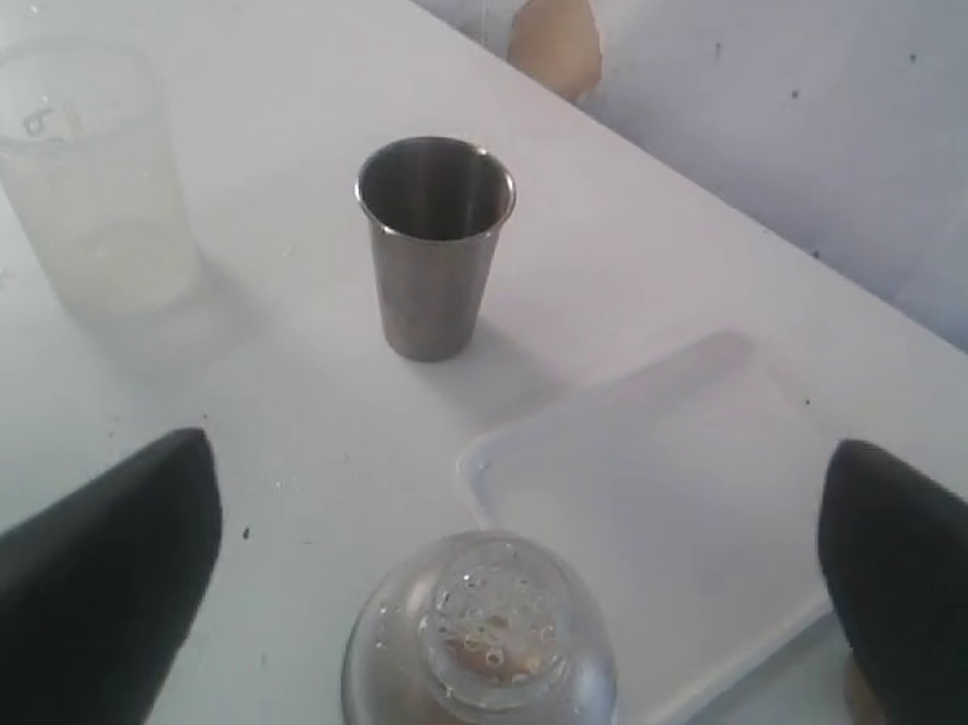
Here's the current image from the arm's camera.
Versus the white tray at (x=669, y=478), is the cup further right or further left in the image?
[A] right
[B] left
Answer:
B
Does forward motion of 0.41 m put the gripper's fingertips on the near side of the point level with the white tray at (x=669, y=478)?
[A] No
[B] Yes
Answer:
A
On the screen, which way vertically is the white tray at (x=669, y=478) from the cup? Up or down?
[A] down
[B] up
Answer:
A
